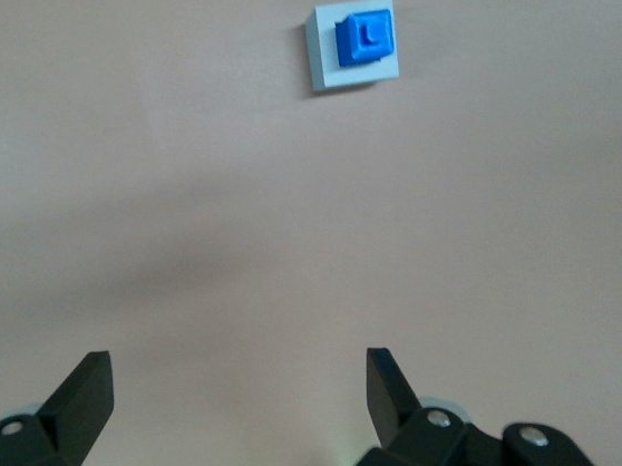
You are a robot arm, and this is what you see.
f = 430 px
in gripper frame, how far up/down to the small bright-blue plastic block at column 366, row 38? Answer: The gripper should go 185 mm up.
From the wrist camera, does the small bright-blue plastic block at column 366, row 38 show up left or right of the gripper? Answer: The answer is right.
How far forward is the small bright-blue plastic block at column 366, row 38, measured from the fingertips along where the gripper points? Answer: The small bright-blue plastic block at column 366, row 38: 329 mm.
